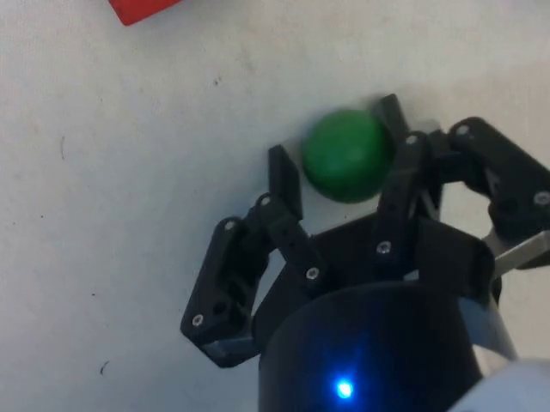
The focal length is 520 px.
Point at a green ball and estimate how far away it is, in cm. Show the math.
Position in the image: (348, 148)
Endpoints: (326, 195), (368, 112)
Size in the image = √((368 − 326)² + (195 − 112)²) = 93 px
True size ≈ 4.1 cm
Distance from the camera = focal length × true size ÷ size in the image = 520 × 4.1 ÷ 93 = 22.9 cm
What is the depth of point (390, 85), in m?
0.25
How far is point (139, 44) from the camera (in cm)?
22.6
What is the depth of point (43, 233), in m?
0.28
